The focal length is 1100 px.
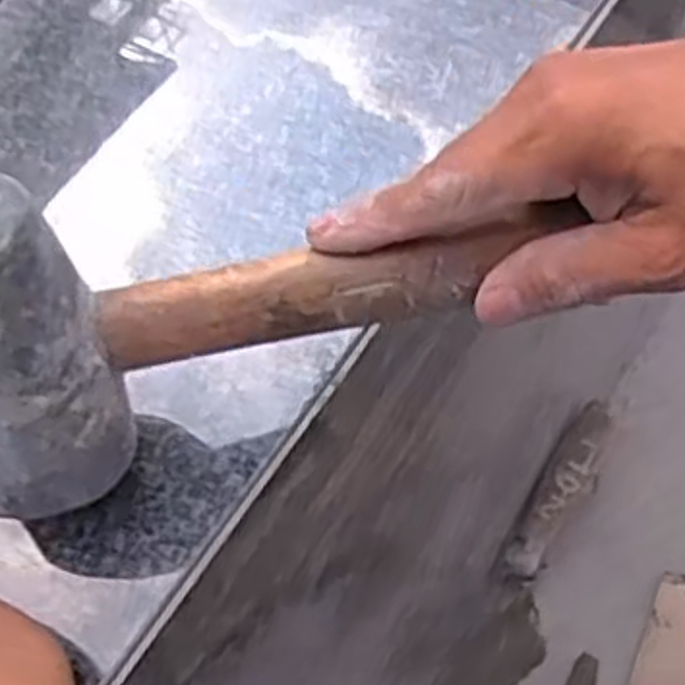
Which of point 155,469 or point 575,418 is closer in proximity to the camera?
point 155,469

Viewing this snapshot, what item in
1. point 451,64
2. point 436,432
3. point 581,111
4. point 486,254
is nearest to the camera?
point 581,111

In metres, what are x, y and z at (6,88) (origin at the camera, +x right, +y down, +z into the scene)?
(-0.131, -0.101, 0.478)

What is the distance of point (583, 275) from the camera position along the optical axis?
1.025 feet

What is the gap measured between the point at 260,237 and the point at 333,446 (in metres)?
0.082

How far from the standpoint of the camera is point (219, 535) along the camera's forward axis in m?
0.375

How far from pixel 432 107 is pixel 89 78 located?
14.0 centimetres

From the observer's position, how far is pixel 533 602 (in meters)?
0.783

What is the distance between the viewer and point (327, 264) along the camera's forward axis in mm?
331

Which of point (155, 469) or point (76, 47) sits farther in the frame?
point (76, 47)

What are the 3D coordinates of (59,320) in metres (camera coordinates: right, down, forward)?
(-0.075, -0.006, 0.317)

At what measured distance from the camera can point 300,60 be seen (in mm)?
460

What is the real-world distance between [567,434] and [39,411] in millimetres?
480

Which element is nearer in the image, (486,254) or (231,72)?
(486,254)

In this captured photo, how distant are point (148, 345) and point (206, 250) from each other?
0.313ft

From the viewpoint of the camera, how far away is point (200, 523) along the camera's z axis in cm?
37.4

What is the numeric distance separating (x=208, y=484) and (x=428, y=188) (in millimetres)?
133

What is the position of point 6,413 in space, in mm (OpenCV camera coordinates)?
(-89, 20, 318)

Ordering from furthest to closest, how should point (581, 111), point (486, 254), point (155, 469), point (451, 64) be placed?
point (451, 64) → point (155, 469) → point (486, 254) → point (581, 111)

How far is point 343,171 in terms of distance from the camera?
43.2 centimetres

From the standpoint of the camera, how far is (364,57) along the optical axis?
0.457 meters

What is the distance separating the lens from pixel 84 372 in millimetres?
329
